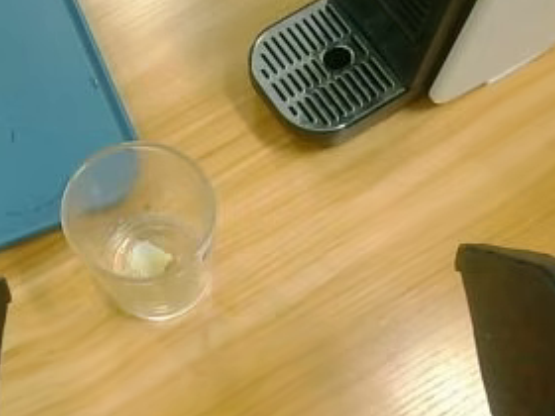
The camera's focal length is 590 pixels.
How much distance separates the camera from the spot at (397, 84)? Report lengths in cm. about 39.0 centimetres
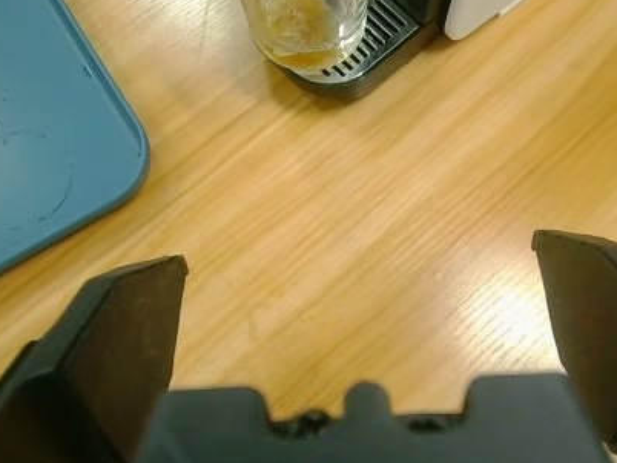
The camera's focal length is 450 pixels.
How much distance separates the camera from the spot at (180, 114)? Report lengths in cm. about 29.1 centimetres
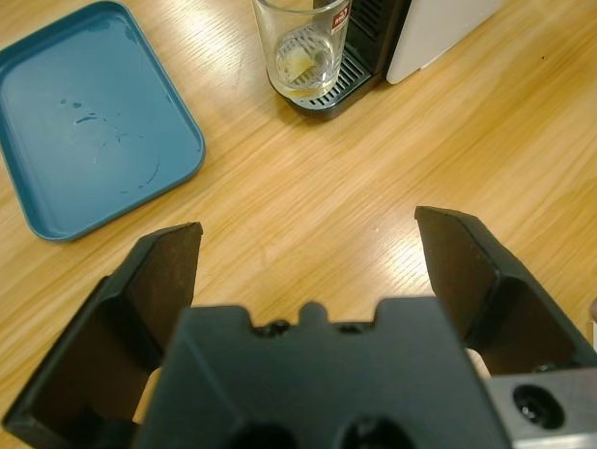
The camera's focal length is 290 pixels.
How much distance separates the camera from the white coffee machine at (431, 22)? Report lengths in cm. about 24.3 centimetres
